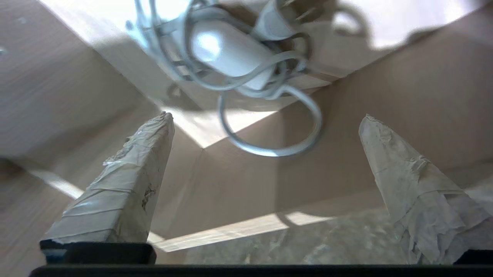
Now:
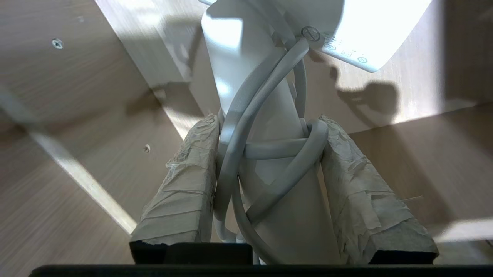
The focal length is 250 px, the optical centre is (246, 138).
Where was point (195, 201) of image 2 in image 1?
on the gripper
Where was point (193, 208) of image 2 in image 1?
on the gripper
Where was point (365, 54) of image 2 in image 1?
out of view
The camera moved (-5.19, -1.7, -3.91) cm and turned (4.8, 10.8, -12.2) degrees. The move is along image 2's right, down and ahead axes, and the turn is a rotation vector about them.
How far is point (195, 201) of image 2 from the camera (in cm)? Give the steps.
In image 1: it moves with the camera, so can't triangulate
Estimated depth ≈ 8.1 cm
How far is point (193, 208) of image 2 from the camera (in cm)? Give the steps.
In image 1: it moves with the camera, so can't triangulate
Estimated depth ≈ 7.8 cm
